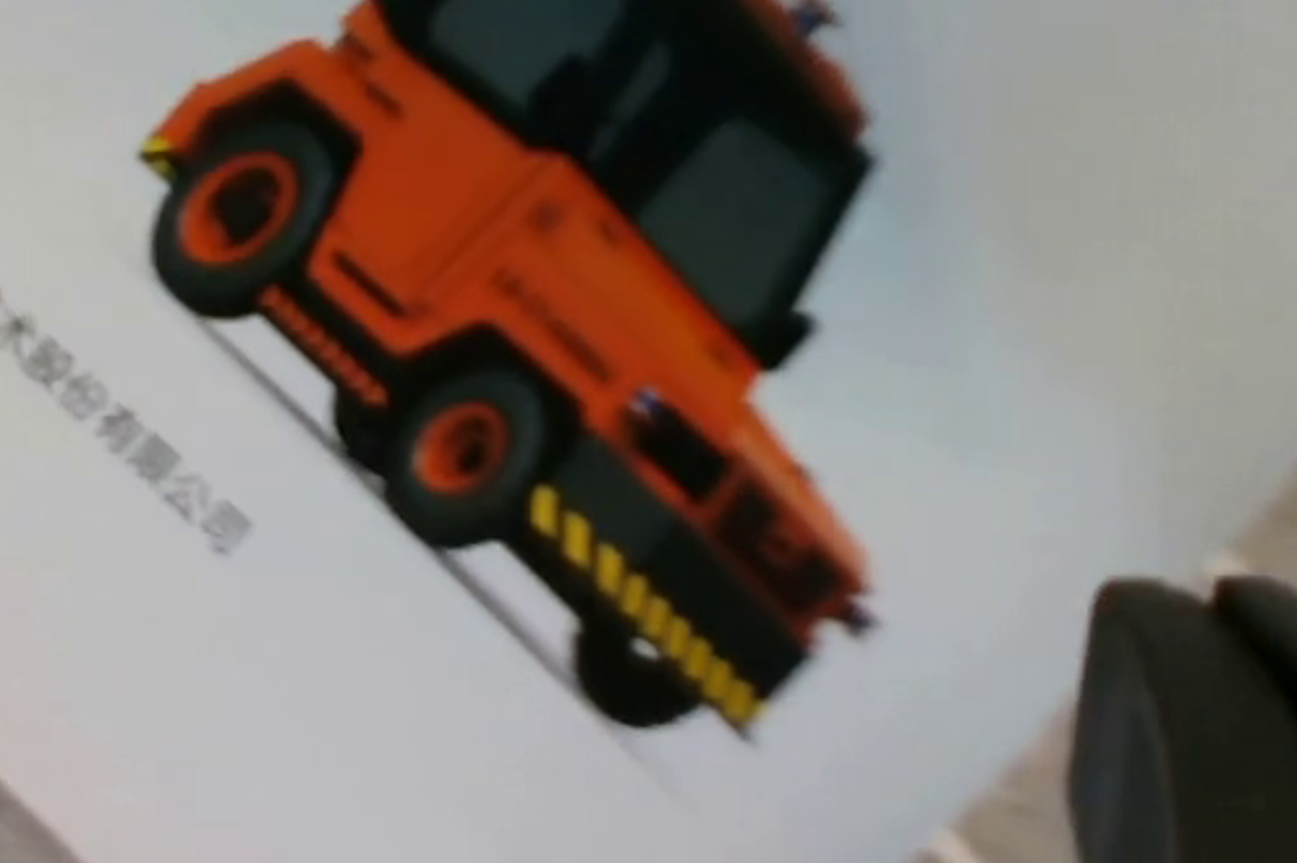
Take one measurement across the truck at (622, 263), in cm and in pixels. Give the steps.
Actual size: about 6.7 cm
Endpoints: (388, 501), (827, 56)
Size in the image = sqrt((827 - 388)^2 + (501 - 56)^2) = 625 px
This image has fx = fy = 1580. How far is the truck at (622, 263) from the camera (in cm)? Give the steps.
Depth = focal length * actual size / size in the image = 1580 * 6.7 / 625 = 16.9 cm
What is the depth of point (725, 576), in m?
0.168
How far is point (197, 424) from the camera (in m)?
0.171
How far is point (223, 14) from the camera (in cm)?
17.2
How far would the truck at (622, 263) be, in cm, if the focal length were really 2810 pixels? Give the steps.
Depth = focal length * actual size / size in the image = 2810 * 6.7 / 625 = 30.1 cm
